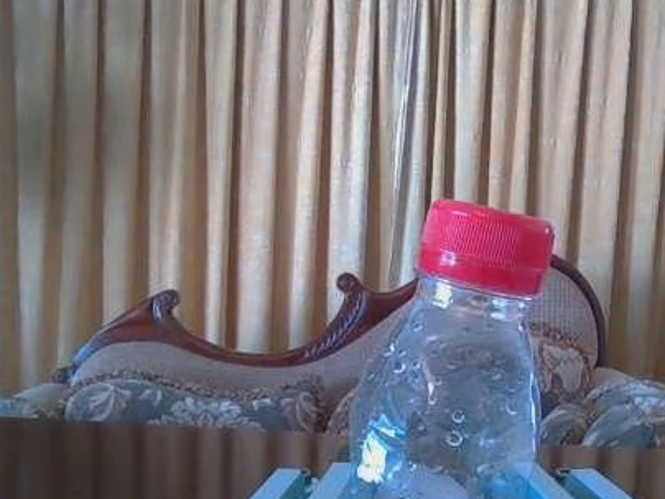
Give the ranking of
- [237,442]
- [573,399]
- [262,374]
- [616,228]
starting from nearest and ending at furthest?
[237,442], [573,399], [262,374], [616,228]

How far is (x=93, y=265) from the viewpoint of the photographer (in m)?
2.629

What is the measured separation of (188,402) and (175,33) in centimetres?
149.4

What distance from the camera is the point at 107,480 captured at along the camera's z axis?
2.075 ft

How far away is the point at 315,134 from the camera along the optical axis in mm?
2535

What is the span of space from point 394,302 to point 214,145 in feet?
3.367

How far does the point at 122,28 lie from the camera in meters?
2.604

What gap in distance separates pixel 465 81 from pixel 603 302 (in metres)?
1.019

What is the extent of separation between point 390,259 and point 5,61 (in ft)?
5.393

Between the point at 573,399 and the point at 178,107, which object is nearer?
the point at 573,399

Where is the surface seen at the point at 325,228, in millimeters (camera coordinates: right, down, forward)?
(-24, -79, 2536)

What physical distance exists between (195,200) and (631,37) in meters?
1.807

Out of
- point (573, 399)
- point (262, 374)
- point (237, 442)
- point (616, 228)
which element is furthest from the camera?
point (616, 228)

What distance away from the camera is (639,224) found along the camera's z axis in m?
2.458

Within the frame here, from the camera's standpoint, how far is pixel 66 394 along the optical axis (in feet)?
5.918

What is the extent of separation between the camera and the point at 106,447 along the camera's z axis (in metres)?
0.737

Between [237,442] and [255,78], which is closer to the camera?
[237,442]

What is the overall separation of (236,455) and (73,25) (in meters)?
2.345

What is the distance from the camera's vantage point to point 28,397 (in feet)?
5.961

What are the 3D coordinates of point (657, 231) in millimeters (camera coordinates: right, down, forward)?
(1287, -75, 2457)

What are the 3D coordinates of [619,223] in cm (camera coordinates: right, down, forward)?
(113.2, -10.6, 246.4)

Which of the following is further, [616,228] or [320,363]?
[616,228]

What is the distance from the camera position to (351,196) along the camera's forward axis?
250.2cm
